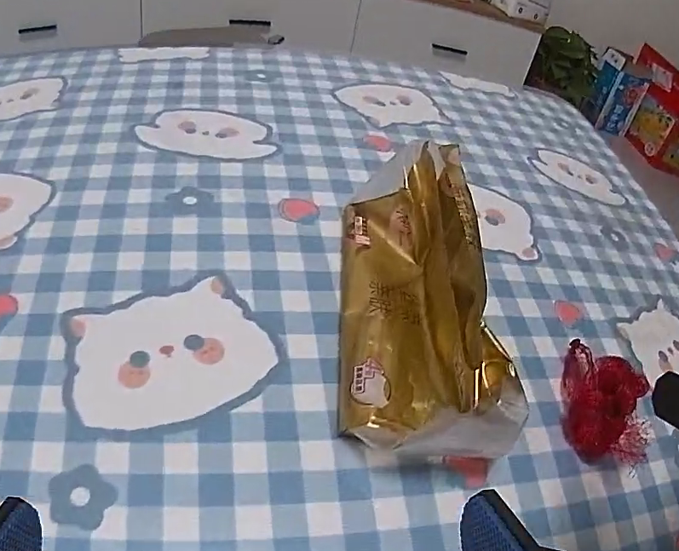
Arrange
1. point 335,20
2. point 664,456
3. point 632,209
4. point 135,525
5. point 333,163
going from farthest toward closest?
1. point 335,20
2. point 632,209
3. point 333,163
4. point 664,456
5. point 135,525

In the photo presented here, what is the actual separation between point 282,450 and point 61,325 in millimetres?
128

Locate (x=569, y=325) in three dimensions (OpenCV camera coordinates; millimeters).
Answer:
(150, 27, 318)

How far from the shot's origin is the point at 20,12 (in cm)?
108.3

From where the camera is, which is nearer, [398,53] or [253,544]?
[253,544]

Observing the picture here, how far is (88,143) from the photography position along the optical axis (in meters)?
0.347

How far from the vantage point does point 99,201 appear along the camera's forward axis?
305mm

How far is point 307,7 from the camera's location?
128.2cm

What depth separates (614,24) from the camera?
5.508ft

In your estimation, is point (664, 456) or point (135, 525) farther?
point (664, 456)

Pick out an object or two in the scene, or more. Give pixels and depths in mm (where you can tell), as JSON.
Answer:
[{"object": "red mesh bag", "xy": [605, 406]}, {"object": "gold packet", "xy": [414, 312], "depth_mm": 277}, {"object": "checked tablecloth", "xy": [166, 243], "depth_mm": 290}]

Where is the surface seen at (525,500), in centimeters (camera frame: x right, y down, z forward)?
(9.4, 10.3, 22.7)

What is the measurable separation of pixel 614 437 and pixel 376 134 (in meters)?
0.289

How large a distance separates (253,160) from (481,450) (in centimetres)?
24.7

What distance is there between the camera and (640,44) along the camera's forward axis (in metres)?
1.749

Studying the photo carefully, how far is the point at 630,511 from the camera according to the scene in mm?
234

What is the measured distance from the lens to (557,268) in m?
0.356

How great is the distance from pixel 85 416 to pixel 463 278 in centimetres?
17.7
